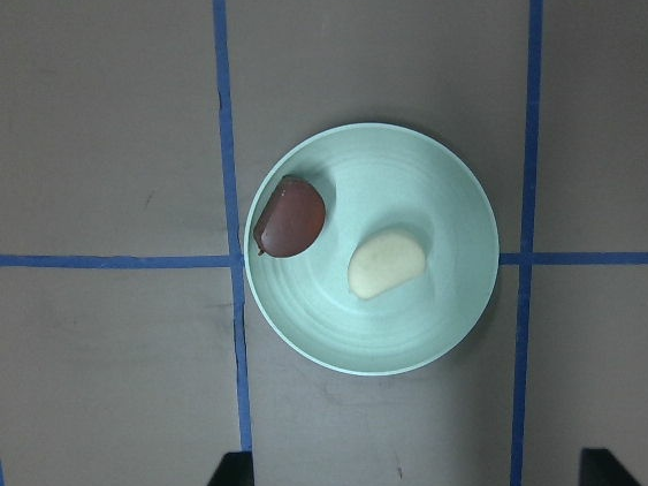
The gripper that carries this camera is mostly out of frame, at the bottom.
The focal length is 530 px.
### you're the gripper. is the plate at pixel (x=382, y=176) less than 40 centimetres from your fingertips?
Yes

